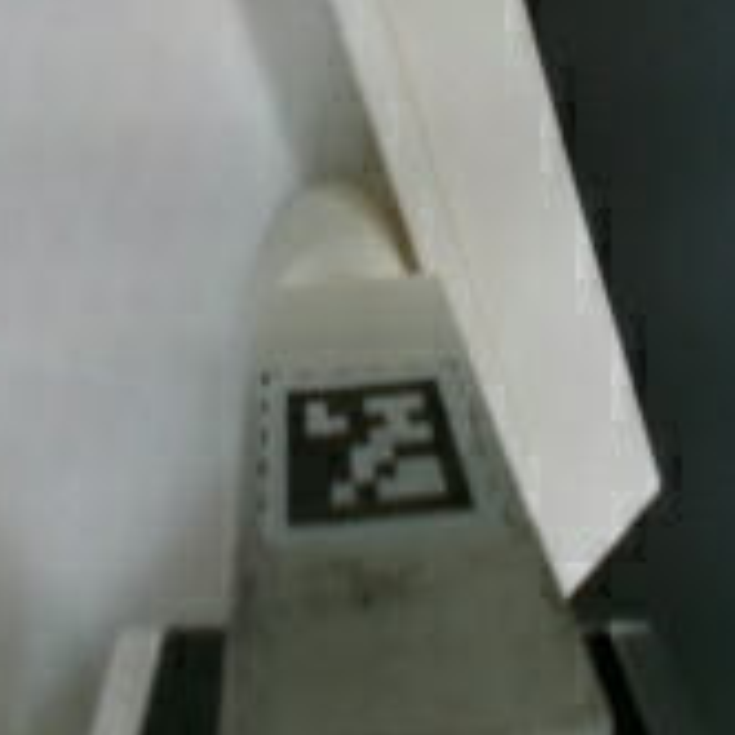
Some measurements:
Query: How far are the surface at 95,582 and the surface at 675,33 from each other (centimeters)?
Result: 14.6
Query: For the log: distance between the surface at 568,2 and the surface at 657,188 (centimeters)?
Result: 3.3
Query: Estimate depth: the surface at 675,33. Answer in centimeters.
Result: 15.4
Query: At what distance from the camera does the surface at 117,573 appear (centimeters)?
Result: 15.8
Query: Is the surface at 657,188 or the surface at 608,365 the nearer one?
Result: surface at 608,365
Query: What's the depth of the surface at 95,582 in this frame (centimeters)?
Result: 15.7
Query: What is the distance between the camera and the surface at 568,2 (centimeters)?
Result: 14.9
